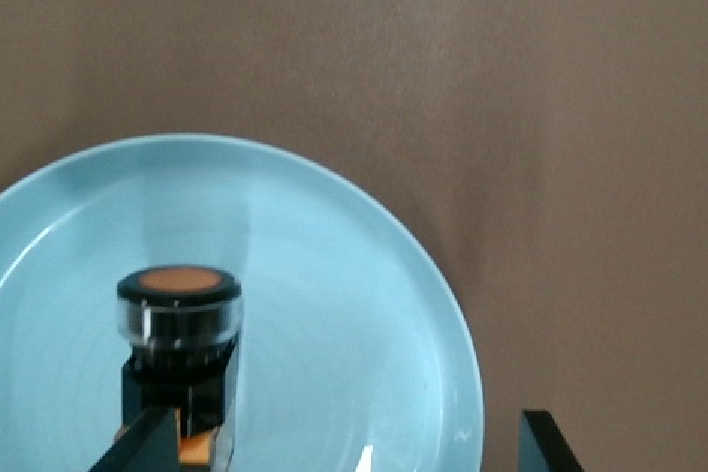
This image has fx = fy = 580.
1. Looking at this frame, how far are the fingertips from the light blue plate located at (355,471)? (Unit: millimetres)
43
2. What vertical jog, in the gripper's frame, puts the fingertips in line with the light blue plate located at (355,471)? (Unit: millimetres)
down: 27
